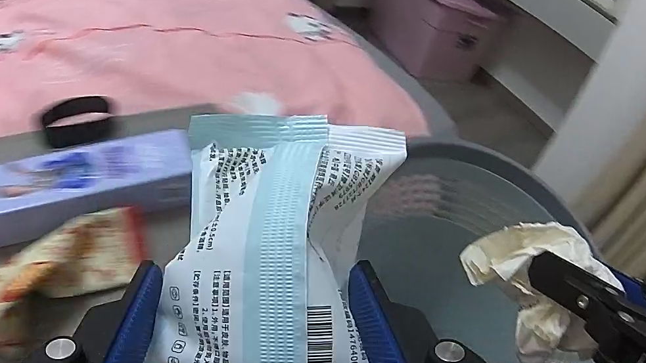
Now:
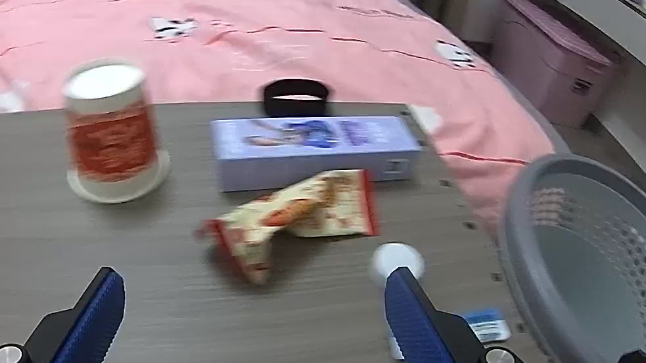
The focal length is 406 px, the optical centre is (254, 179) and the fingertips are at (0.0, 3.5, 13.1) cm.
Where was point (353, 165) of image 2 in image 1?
[117, 202]
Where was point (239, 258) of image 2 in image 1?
out of view
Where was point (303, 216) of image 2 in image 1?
[46, 280]
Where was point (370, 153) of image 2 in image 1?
[136, 184]
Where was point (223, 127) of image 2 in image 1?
out of view
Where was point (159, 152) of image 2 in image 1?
out of view
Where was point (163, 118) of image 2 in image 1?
out of view
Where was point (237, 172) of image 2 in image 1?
out of view
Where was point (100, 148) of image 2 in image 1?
out of view
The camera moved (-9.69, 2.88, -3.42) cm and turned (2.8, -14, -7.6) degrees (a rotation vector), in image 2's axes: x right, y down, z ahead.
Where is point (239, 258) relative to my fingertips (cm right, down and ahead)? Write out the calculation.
Same point in image 1: out of view, so can't triangulate
Estimated depth ≈ 21.7 cm
Right of the camera = (x − centre x) × depth ÷ focal length = (239 − 254) × 21.7 ÷ 406 = -0.8 cm
Down from the camera = (y − centre y) × depth ÷ focal length = (258 − 179) × 21.7 ÷ 406 = 4.2 cm
Offset = (right, down, depth) − fingertips = (-0.8, 4.2, 21.7) − (0.0, 3.5, 13.1) = (-0.8, 0.7, 8.6) cm
Is that point where the fingertips would close? no
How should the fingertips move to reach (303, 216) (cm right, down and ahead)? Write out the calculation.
Same point in image 1: (46, 280)
Lens distortion: too large to triangulate
Estimated depth ≈ 25.3 cm
Right of the camera = (x − centre x) × depth ÷ focal length = (303 − 254) × 25.3 ÷ 406 = 3.1 cm
Down from the camera = (y − centre y) × depth ÷ focal length = (216 − 179) × 25.3 ÷ 406 = 2.3 cm
Offset = (right, down, depth) − fingertips = (3.1, 2.3, 25.3) − (0.0, 3.5, 13.1) = (3.1, -1.2, 12.2) cm
Is that point where the fingertips would close? no
